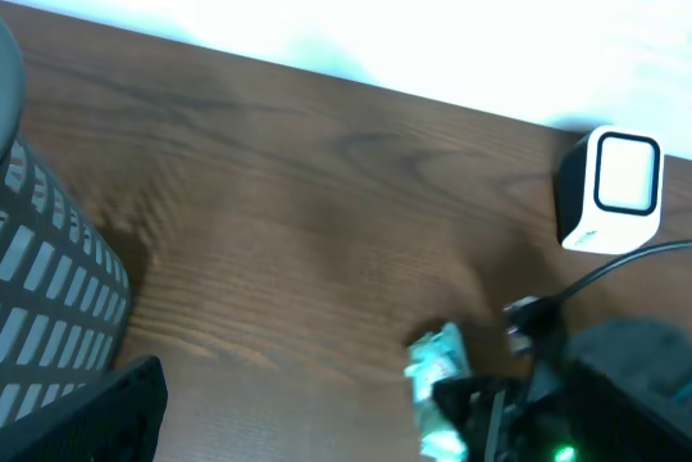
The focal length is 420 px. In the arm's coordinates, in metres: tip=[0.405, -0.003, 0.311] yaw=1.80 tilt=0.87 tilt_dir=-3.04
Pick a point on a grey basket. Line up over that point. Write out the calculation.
Grey basket: pixel (40, 282)
Going straight down, the gripper lands at: (308, 400)
Offset right in the image ≈ -0.156 m
Offset up in the image ≈ 0.054 m
Image right, in the arm's axes = (cos(yaw), sin(yaw)) = (cos(1.80), sin(1.80)) = (-0.227, 0.974)
Image up, in the arm's axes = (-sin(yaw), cos(yaw)) = (-0.974, -0.227)
Move = offset right × image right + offset up × image up = -0.156 × (-0.227, 0.974) + 0.054 × (-0.974, -0.227) = (-0.017, -0.164) m
Goal = tip + move = (0.405, -0.003) + (-0.017, -0.164) = (0.388, -0.167) m
Length of the move = √((-0.017)² + (-0.164)²) = 0.165 m
Lined up before moving (within 0.02 m)? 0.165 ≥ 0.02, so no
